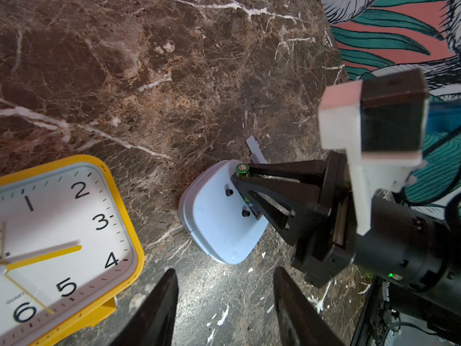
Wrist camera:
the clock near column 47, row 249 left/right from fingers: 12.0 centimetres left
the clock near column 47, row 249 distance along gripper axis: 3.2 centimetres
